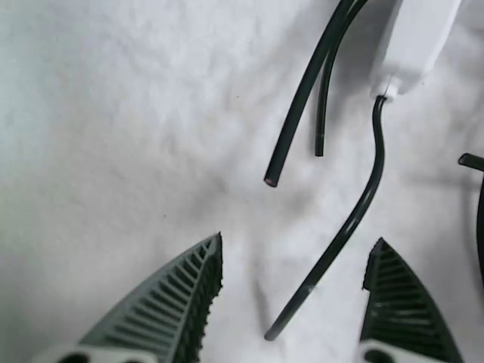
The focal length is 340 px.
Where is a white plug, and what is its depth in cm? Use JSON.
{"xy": [416, 35], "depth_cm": 11.8}
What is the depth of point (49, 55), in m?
0.16
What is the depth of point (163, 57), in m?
0.16
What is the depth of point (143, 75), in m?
0.16
